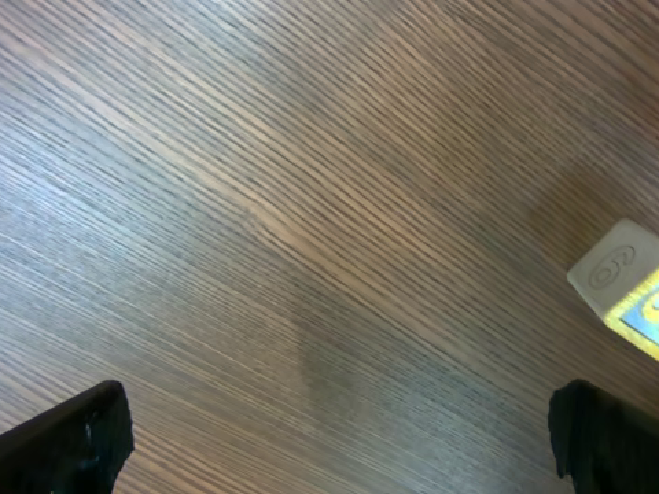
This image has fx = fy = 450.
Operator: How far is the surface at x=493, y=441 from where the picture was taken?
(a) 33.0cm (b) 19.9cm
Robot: b
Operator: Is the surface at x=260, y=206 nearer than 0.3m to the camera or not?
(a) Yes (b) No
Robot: a
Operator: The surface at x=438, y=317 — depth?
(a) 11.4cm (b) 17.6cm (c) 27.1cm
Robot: b
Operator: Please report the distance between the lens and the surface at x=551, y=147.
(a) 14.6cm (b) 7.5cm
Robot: a
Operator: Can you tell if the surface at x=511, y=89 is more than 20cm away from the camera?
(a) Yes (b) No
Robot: b
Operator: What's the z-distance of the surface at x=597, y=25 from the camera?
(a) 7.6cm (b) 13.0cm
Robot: b
